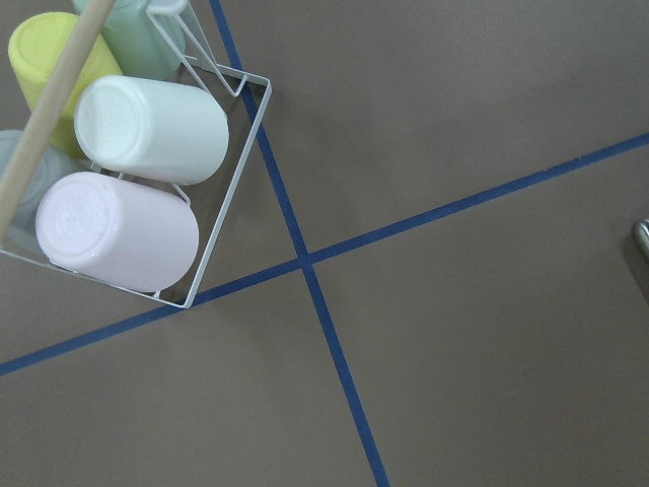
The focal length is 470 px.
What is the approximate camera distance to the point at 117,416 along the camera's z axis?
40.1 cm

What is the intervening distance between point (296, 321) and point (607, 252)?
0.279 metres

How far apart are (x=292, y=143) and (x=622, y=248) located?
1.013 feet

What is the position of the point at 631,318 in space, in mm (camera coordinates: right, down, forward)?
(260, 61, 400)

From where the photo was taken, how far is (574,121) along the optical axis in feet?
1.436

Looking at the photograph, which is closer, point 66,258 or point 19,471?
point 66,258

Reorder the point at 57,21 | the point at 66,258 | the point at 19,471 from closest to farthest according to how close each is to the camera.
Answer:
the point at 66,258, the point at 57,21, the point at 19,471

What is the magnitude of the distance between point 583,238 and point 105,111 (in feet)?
1.282

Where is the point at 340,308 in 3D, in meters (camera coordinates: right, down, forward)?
(0.013, 0.055, 0.412)

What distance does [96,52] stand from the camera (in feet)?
1.002

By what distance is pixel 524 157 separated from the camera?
433mm

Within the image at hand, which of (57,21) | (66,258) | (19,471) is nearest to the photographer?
(66,258)

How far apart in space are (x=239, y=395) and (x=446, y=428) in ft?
0.573

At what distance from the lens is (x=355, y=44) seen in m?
0.463

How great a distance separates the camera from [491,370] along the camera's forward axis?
0.396 metres

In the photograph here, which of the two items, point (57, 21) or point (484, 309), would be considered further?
point (484, 309)

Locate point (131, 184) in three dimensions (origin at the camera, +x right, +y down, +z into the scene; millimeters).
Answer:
(-122, -39, 296)

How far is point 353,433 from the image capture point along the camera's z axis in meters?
0.391

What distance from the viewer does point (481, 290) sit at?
0.410 meters

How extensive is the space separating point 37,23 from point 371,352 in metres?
0.340

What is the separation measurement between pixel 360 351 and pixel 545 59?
32.8 cm

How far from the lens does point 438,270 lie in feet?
1.362

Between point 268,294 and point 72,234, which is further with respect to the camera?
point 268,294
